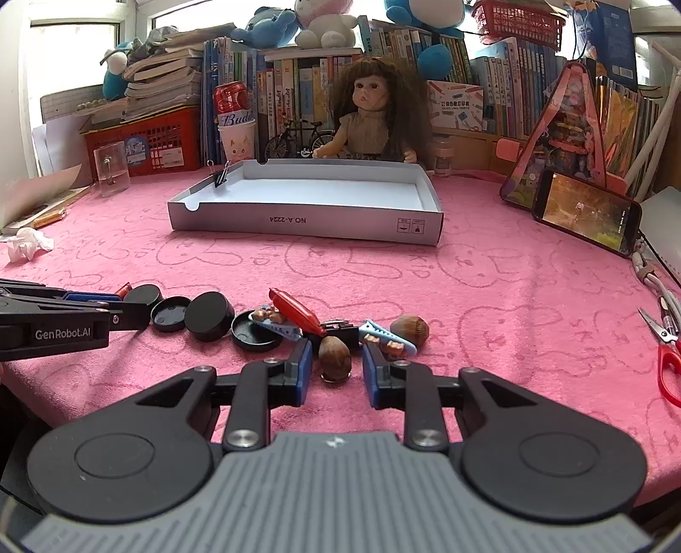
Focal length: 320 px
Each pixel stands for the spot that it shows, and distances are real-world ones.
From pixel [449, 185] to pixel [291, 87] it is 39.0 centimetres.
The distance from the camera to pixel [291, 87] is 59.4 centimetres.
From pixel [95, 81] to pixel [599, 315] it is 118.1 centimetres.
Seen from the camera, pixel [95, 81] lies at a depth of 59.8 centimetres.
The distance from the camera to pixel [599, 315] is 20.6 centimetres.
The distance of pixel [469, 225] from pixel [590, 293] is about 17.1 centimetres.
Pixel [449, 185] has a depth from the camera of 50.6 centimetres.
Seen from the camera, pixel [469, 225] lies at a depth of 36.1 centimetres.
